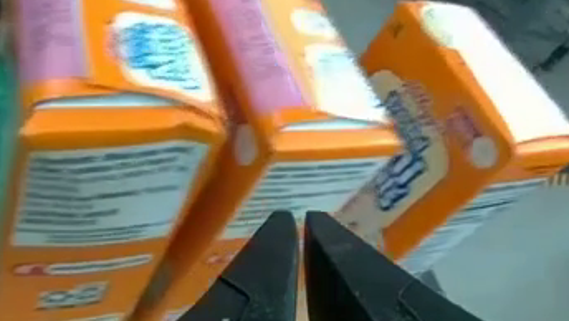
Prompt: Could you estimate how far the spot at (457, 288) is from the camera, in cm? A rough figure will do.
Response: It's about 178 centimeters away.

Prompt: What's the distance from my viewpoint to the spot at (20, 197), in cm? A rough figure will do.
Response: I'd estimate 10 centimeters.

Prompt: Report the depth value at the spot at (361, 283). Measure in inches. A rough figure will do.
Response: Approximately 3 inches.

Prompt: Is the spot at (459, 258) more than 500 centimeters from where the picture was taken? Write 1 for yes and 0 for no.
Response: 0

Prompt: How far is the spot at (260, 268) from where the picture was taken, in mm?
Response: The depth is 79 millimeters.

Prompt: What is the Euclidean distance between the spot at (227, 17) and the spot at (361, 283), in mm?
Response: Just about 85 millimeters.

